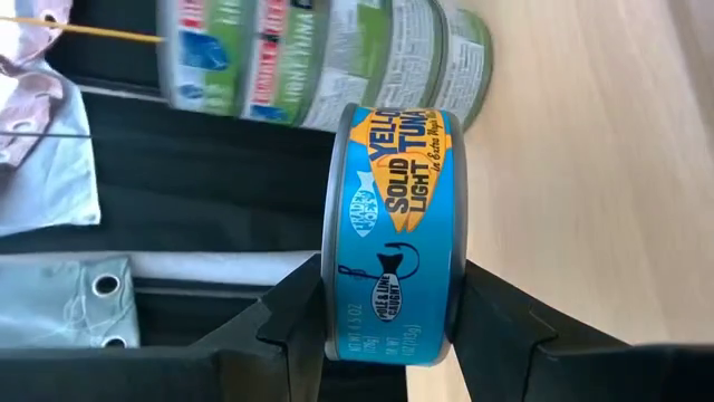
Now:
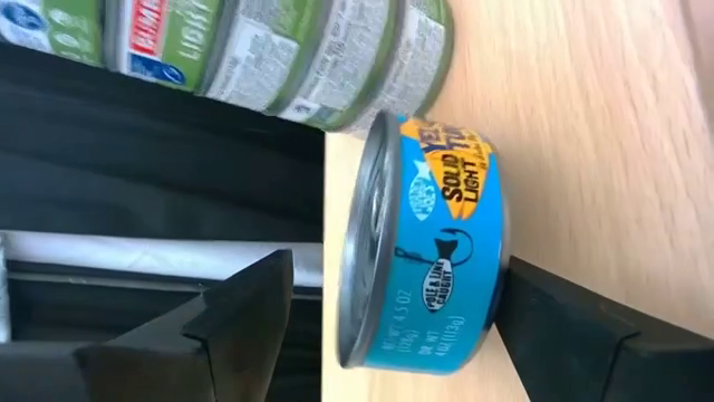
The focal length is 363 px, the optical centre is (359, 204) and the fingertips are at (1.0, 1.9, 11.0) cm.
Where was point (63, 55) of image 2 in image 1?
[207, 112]
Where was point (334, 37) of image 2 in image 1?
[393, 70]
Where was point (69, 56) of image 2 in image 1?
[211, 112]
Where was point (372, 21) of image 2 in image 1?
[422, 53]
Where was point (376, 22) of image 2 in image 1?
[426, 53]
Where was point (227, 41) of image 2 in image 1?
[317, 86]
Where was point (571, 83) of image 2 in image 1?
[590, 80]
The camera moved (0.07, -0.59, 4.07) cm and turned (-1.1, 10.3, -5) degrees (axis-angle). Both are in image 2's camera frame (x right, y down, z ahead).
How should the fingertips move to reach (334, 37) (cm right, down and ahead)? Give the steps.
Match in image 1: (393, 70)
Lens distortion: small
With the camera's turn undone = (393, 70) rotated by (1.1, -10.3, 5) degrees = (340, 63)
Parallax in y = 63 - 37 = 26 px
Pixels from centre = 63 - 204 = -141 px
Depth = (focal length · move down - pixels from centre · move ahead) / parallax = (363 · (-0.59) - (-141) · 4.07) / 26 = (-214.17 - (-573.87)) / 26 = 359.7 / 26 = 13.8 cm
Right of the camera = (x - centre x) · depth / focal length = (334 - 359) · 13.8 / 363 = -1.0 cm
Down from the camera = (y - centre y) · depth / focal length = (37 - 204) · 13.8 / 363 = -6.3 cm
From the fingertips = (right, down, depth) - fingertips = (-1.0, -6.3, 13.8) - (1.0, 1.9, 11.0) = (-2.0, -8.2, 2.8) cm
Between the fingers? no
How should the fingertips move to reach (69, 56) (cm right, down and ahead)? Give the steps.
Match in image 1: (211, 112)
Lens distortion: small
With the camera's turn undone = (211, 112) rotated by (1.1, -10.3, 5) degrees = (137, 78)
Parallax in x = 137 - 69 = 68 px
Pixels from centre = 137 - 359 = -222 px
Depth = (focal length · move right - pixels from centre · move ahead) / parallax = (363 · 0.07 - (-222) · 4.07) / 68 = (25.41 - (-903.54)) / 68 = 928.95 / 68 = 13.7 cm
Right of the camera ≈ -11.1 cm
Down from the camera ≈ -5.7 cm
From the fingertips = (right, down, depth) - fingertips = (-11.1, -5.7, 13.7) - (1.0, 1.9, 11.0) = (-12.1, -7.6, 2.7) cm
Between the fingers? no
